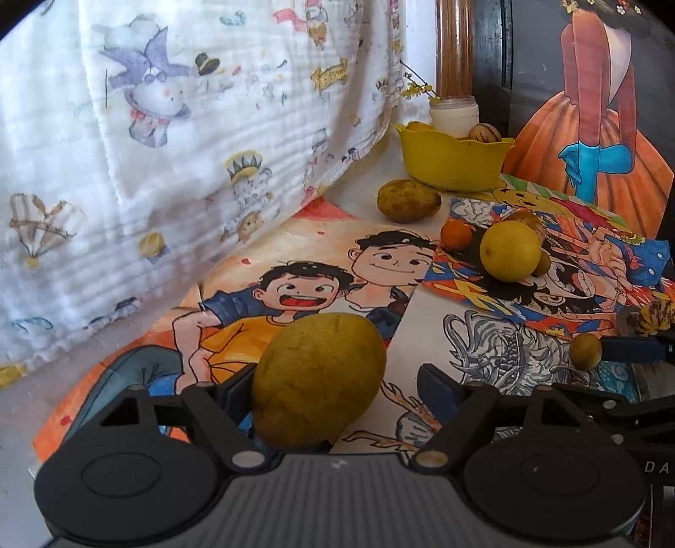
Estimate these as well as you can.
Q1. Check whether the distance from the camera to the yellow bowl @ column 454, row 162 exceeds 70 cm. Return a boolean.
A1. false

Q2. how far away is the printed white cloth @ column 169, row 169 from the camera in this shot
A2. about 13.5 cm

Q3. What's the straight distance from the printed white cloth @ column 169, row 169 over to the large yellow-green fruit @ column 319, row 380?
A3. about 12.7 cm

